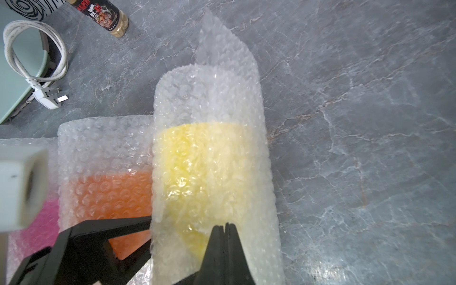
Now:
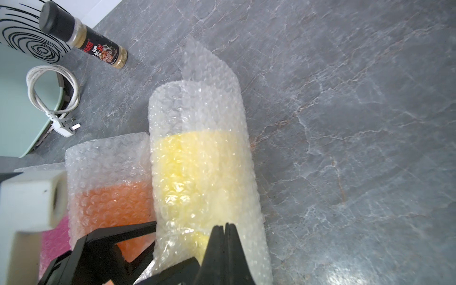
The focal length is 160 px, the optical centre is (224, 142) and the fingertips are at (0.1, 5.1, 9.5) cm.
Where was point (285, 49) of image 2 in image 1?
[314, 36]
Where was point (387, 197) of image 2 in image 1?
[410, 204]
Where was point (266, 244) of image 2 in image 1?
[278, 243]
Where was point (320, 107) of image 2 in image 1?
[348, 104]
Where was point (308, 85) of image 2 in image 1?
[337, 79]
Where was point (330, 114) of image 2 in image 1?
[358, 113]
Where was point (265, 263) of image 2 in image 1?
[279, 263]
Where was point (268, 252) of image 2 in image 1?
[281, 252]
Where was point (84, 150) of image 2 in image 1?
[83, 129]
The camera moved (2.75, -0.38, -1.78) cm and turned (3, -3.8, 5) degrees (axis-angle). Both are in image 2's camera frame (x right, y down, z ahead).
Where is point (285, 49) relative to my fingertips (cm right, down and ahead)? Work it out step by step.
Same point in image 1: (314, 36)
Lens distortion: small
Without the rotation = (314, 36) rotated by (-3, 3.8, -5) degrees = (316, 36)
Disparity in x = 316 - 285 = 31 px
Pixels from centre = 316 - 224 = 92 px
Depth = (focal length * move right - pixels from centre * move ahead) / disparity = (160 * 2.75 - 92 * (-1.78)) / 31 = (440 - (-163.76)) / 31 = 603.76 / 31 = 19.5 cm
Right of the camera ≈ 7.5 cm
Down from the camera ≈ -10.6 cm
Offset = (right, down, depth) - fingertips = (7.5, -10.6, 19.5) - (0.1, 5.1, 9.5) = (7.4, -15.7, 10.0) cm
Between the fingers? no
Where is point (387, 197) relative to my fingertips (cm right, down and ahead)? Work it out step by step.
Same point in image 1: (410, 204)
Lens distortion: small
Without the rotation = (410, 204) rotated by (-3, 3.8, -5) degrees = (447, 201)
Disparity in x = 447 - 387 = 60 px
Pixels from centre = 447 - 224 = 223 px
Depth = (focal length * move right - pixels from centre * move ahead) / disparity = (160 * 2.75 - 223 * (-1.78)) / 60 = (440 - (-396.94)) / 60 = 836.94 / 60 = 13.9 cm
Right of the camera ≈ 14.2 cm
Down from the camera ≈ 4.5 cm
Offset = (right, down, depth) - fingertips = (14.2, 4.5, 13.9) - (0.1, 5.1, 9.5) = (14.1, -0.6, 4.4) cm
Between the fingers? no
